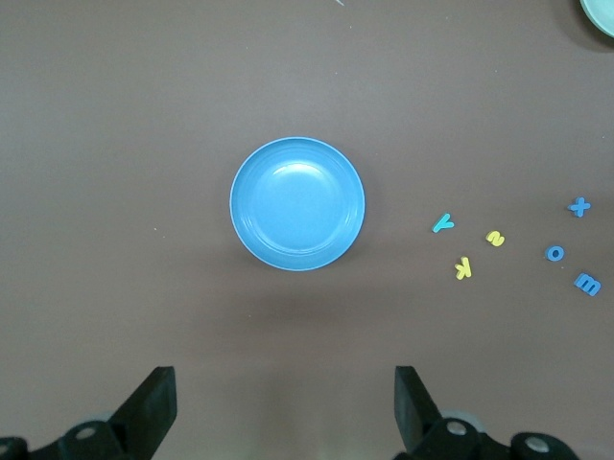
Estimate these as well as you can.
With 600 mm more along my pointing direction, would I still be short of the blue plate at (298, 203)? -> nope
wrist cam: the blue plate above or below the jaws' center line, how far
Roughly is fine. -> 73 mm up
